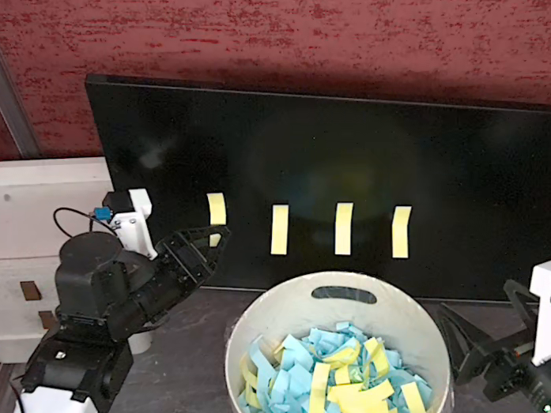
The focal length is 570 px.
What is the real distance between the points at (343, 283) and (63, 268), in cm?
35.7
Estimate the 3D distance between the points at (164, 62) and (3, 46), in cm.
27.3
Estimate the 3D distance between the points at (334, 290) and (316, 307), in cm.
3.9
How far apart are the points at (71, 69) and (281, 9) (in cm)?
39.3
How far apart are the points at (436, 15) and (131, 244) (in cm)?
62.1
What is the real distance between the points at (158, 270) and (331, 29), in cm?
54.2
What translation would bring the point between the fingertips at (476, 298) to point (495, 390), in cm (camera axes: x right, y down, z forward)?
-0.2, 8.3, -7.0
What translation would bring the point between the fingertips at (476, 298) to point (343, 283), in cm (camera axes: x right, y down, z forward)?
-13.2, -1.0, 15.0
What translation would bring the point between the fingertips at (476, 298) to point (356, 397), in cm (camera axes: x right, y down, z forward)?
-11.9, 13.0, 10.2
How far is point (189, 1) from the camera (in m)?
0.910
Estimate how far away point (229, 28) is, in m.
0.945
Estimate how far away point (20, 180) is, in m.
0.920
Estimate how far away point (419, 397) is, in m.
0.720
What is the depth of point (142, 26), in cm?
94.4
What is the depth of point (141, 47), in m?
0.975
